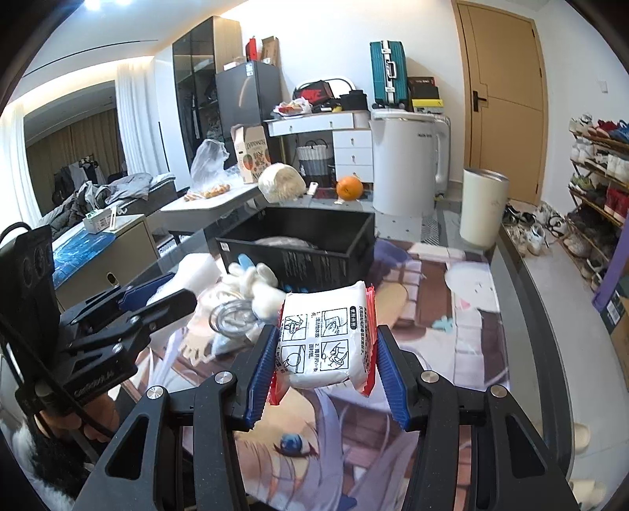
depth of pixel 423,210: 0.48 metres
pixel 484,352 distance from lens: 0.19 metres
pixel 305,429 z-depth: 0.16 metres
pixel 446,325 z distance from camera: 0.23 metres
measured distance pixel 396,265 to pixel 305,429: 0.25 metres
